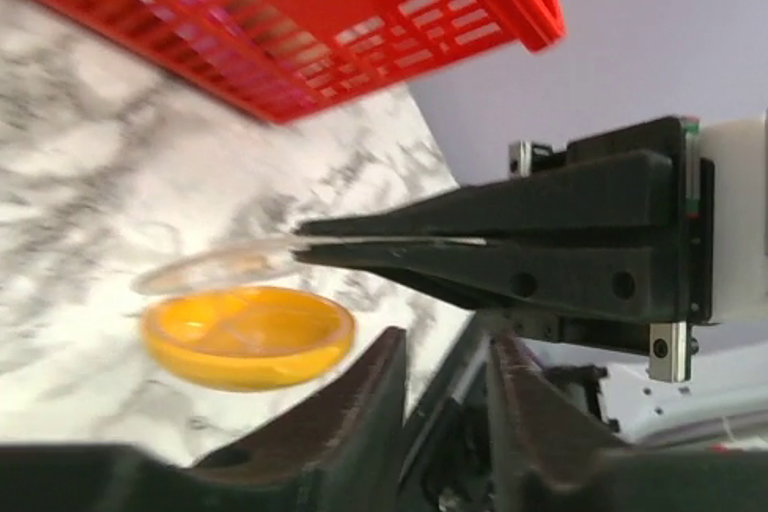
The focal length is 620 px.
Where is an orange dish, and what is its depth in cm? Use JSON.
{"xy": [251, 339], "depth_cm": 22.8}
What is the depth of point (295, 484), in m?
0.061
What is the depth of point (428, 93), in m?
0.785
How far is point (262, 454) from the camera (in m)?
0.076
